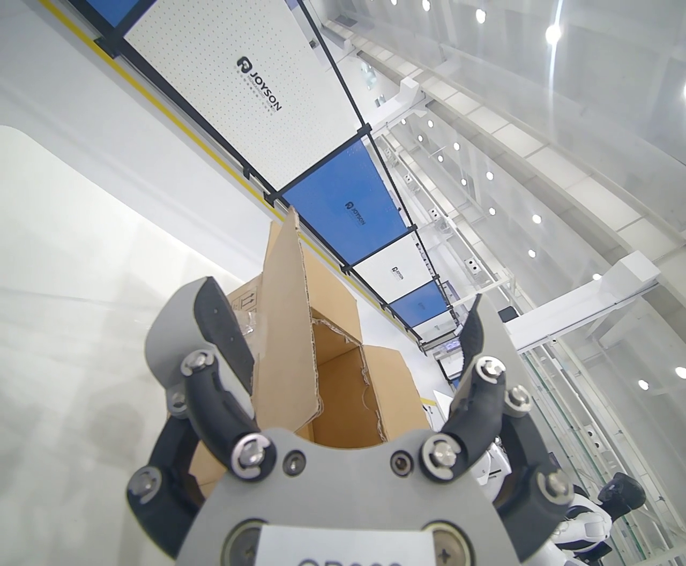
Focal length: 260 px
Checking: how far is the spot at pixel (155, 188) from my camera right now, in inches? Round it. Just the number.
49
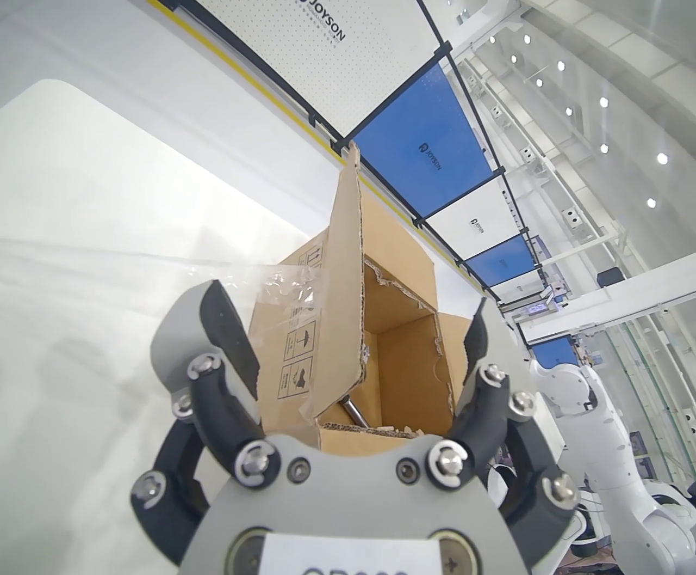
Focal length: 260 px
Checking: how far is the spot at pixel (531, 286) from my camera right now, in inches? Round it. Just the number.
196
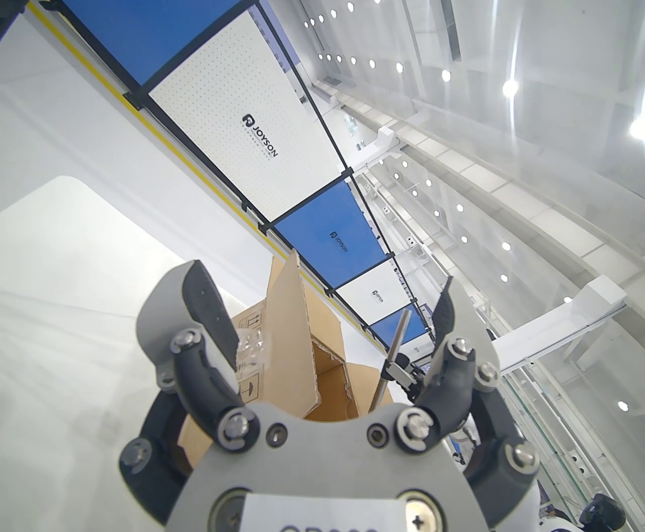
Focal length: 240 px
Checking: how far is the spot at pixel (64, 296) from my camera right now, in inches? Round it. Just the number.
11
